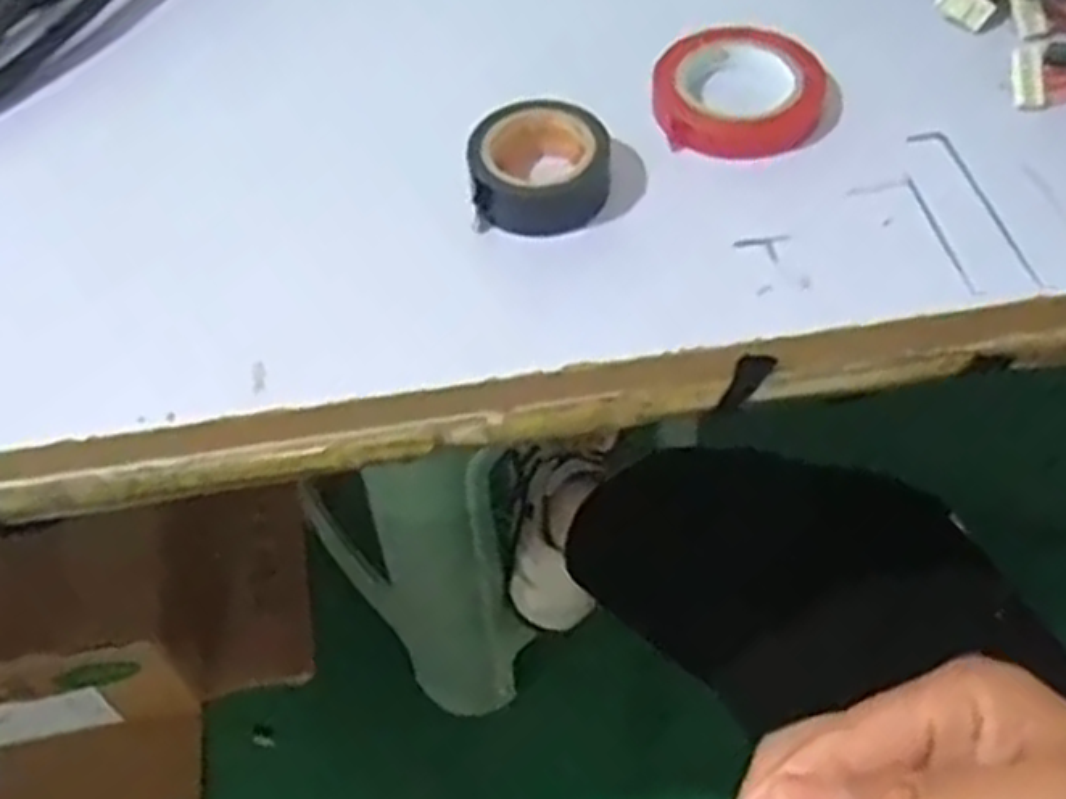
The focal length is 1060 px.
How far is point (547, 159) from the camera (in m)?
0.339
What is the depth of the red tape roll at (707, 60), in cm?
37.0
